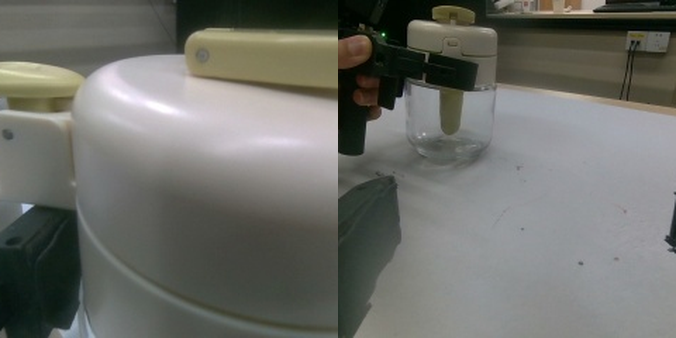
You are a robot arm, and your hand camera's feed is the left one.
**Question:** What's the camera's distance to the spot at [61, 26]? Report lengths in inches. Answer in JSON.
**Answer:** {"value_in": 49.8}

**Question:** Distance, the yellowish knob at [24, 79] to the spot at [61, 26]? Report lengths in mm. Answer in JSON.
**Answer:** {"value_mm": 1367}

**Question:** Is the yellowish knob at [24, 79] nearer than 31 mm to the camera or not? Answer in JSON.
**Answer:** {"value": false}

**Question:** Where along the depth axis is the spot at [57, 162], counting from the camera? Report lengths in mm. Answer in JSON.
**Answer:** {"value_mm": 73}

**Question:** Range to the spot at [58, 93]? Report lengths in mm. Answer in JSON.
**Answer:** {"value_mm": 74}

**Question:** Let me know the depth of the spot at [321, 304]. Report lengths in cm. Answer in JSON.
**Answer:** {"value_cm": 4.4}

